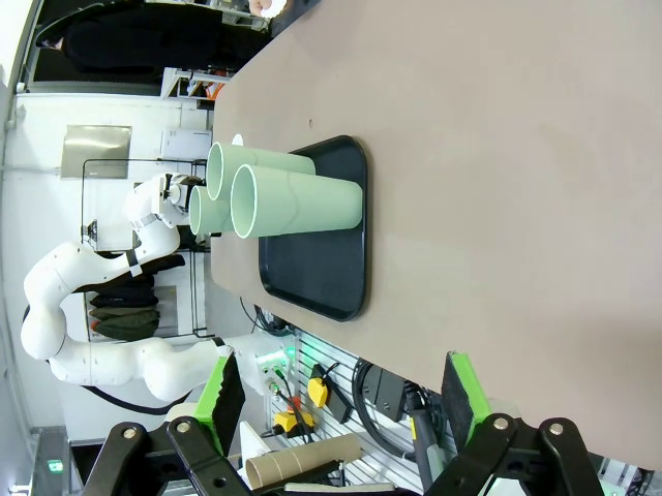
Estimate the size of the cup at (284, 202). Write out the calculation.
Real size ≈ 17.0 cm
Edges: (231, 202), (362, 202)
Size in the image = 362 − 231 = 131 px
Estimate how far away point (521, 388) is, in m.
0.310
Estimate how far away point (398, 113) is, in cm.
43.2
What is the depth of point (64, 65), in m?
2.922
